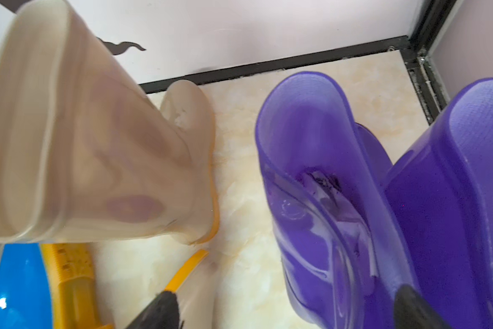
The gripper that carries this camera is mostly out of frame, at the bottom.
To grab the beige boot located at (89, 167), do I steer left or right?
Left.

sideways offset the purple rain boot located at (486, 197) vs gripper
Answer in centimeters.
9.4cm right.

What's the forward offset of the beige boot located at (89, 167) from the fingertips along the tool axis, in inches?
3.5in.

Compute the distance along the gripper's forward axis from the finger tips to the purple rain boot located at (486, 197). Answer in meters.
0.047m.

